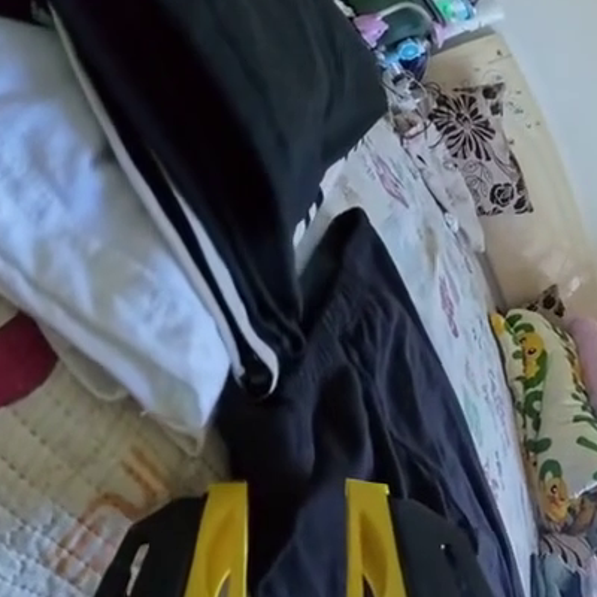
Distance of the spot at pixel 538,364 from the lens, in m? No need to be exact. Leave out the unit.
1.32
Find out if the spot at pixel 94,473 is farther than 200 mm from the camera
no
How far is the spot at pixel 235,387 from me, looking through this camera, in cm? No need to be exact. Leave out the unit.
15
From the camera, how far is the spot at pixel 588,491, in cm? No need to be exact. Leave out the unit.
106
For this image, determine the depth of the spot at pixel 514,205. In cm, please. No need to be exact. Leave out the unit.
168
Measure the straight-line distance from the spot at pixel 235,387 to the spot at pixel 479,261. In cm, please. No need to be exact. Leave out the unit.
184
